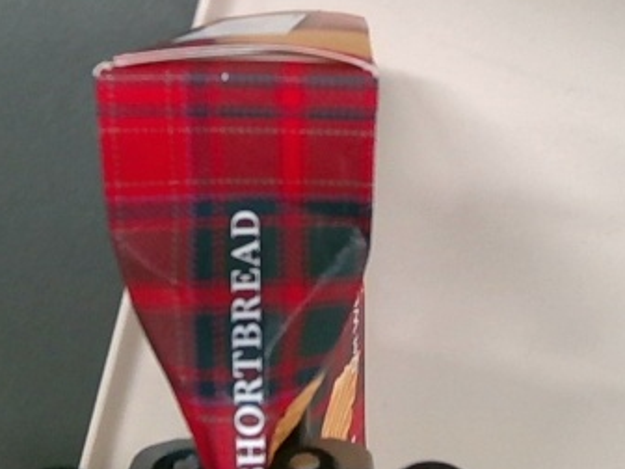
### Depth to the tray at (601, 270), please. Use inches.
10.7 inches

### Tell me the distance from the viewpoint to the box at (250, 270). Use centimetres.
11.2 centimetres

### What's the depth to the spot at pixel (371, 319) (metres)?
0.273 metres

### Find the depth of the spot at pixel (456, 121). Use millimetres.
259 millimetres

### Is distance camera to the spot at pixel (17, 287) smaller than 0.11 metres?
no

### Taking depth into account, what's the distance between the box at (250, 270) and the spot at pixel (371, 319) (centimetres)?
16.6 centimetres

